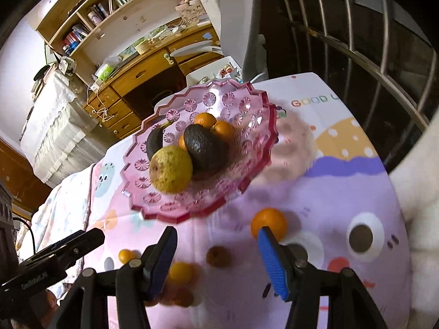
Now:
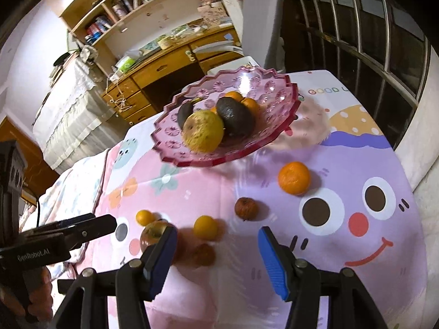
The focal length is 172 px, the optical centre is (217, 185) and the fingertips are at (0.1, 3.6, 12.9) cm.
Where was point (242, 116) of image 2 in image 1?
[211, 148]
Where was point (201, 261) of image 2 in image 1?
[180, 303]
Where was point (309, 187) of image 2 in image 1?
[285, 232]
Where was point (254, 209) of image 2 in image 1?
[227, 257]
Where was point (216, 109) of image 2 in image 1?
[183, 140]
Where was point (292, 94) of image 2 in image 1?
[269, 118]
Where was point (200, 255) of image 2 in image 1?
[178, 298]
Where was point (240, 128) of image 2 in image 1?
[210, 162]
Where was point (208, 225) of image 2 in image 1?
[183, 271]
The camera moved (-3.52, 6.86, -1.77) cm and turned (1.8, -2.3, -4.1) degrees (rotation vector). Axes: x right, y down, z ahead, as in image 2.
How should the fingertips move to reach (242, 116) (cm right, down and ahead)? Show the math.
In image 1: (211, 148)
Lens distortion: too large to triangulate
Depth by eye ≈ 25.8 cm
Right of the camera ≈ 3.9 cm
Down from the camera ≈ -11.0 cm
From the fingertips = (right, down, depth) − fingertips = (3.9, -11.0, 25.8) − (0.1, 3.6, 12.9) = (3.8, -14.6, 12.9) cm
If I closed now, would that point be between the fingertips? no
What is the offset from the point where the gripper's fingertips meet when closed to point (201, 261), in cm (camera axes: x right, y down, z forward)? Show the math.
In image 1: (180, 303)
Lens distortion: too large to triangulate
Depth by eye ≈ 20.2 cm
Right of the camera ≈ -2.0 cm
Down from the camera ≈ 9.7 cm
From the fingertips = (right, down, depth) − fingertips = (-2.0, 9.7, 20.2) − (0.1, 3.6, 12.9) = (-2.1, 6.1, 7.3) cm
If I closed now, would that point be between the fingertips? no
